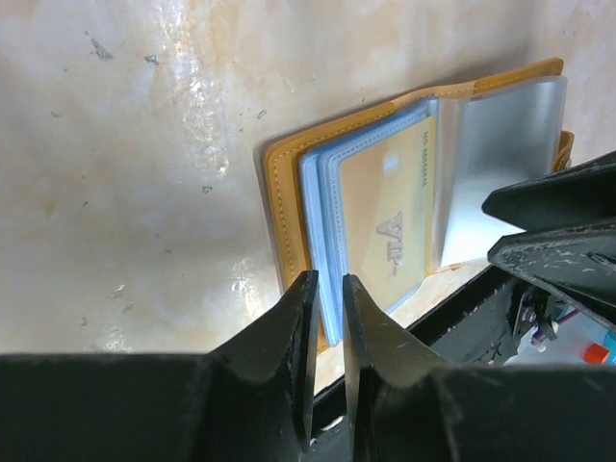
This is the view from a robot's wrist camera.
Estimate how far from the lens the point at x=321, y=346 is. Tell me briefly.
Around 18.9 cm.
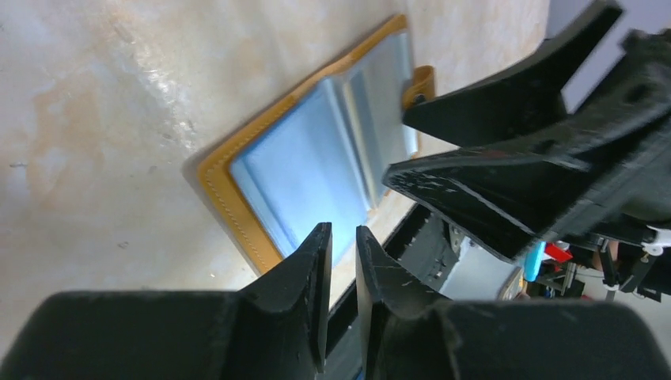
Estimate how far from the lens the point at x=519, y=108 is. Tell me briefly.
Around 20.4 cm.
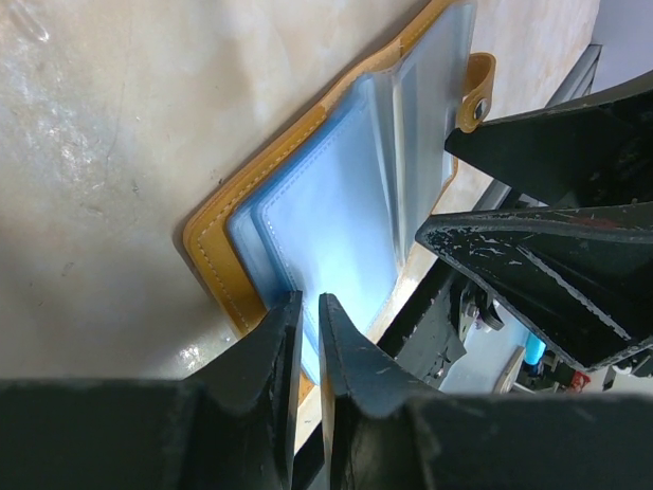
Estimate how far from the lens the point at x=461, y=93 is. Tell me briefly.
Around 21.1 cm.
